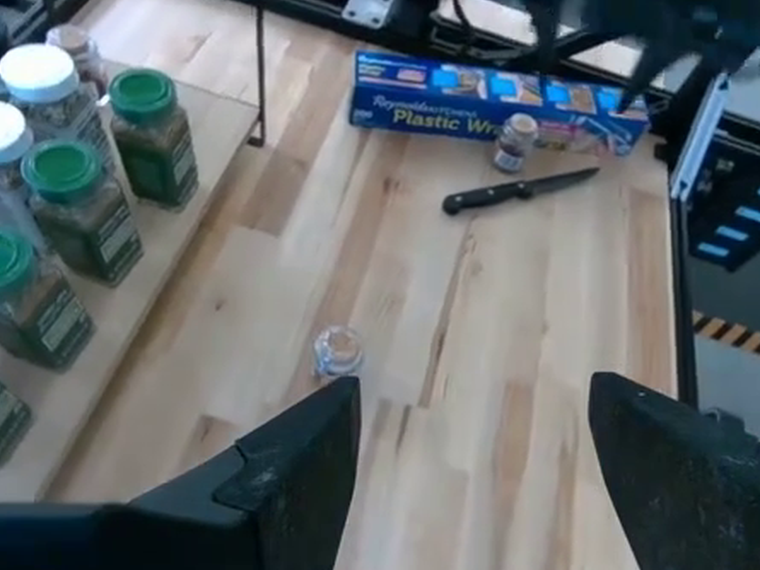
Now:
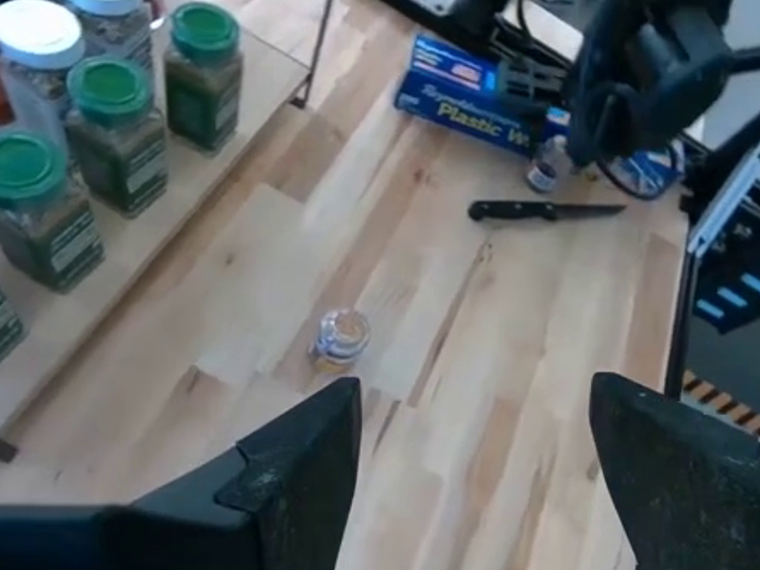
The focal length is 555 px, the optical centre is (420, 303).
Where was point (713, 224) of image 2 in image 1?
[690, 166]
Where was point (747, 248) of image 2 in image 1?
[733, 181]
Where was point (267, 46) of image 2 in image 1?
[213, 96]
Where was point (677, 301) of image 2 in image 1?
[671, 250]
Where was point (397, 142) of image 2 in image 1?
[360, 158]
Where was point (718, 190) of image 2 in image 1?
[688, 130]
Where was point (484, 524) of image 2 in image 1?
[519, 509]
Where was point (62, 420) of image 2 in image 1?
[88, 492]
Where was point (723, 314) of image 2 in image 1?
[727, 252]
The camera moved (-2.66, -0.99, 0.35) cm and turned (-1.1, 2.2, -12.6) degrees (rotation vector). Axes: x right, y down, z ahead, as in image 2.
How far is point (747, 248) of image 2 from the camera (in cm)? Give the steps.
In image 1: (733, 181)
Lens distortion: small
With the camera's turn undone = (733, 181) rotated by (1.1, -2.2, 12.6) degrees = (726, 240)
Shift in x = 726 - 747 = -21 px
Pixels from centre = 726 - 420 = 306 px
Depth = (focal length * move right - pixels from centre * move ahead) / shift = (555 * (-2.66) - 306 * 0.35) / (-21) = (-1476.3 - 107.1) / (-21) = -1583.4 / (-21) = 75.4 cm
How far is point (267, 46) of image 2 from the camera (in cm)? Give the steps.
In image 1: (213, 96)
Lens distortion: small
With the camera's turn undone = (213, 96) rotated by (1.1, -2.2, 12.6) degrees = (240, 37)
Shift in x = 240 - 267 = -27 px
Pixels from centre = 240 - 420 = -180 px
Depth = (focal length * move right - pixels from centre * move ahead) / shift = (555 * (-2.66) - (-180) * 0.35) / (-27) = (-1476.3 - (-63)) / (-27) = -1413.3 / (-27) = 52.3 cm
